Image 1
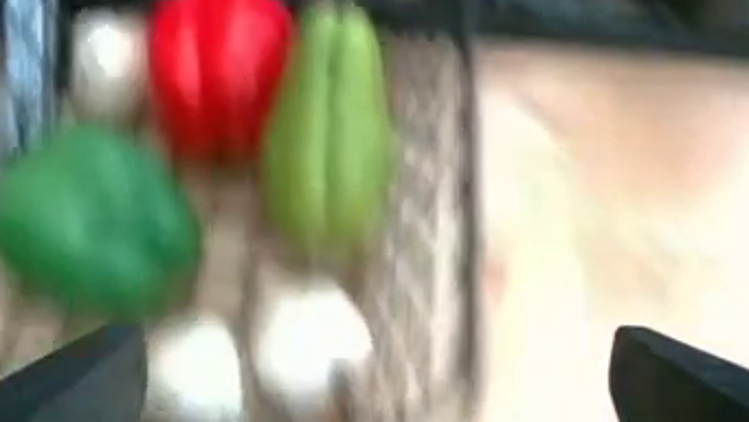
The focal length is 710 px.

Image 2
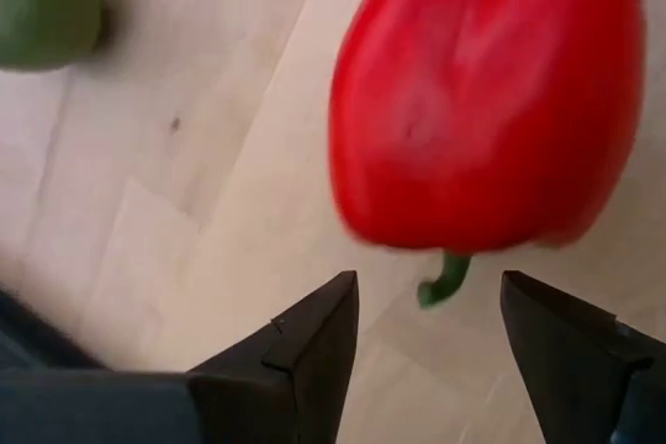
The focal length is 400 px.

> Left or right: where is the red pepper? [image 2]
Right
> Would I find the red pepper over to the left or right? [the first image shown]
Left
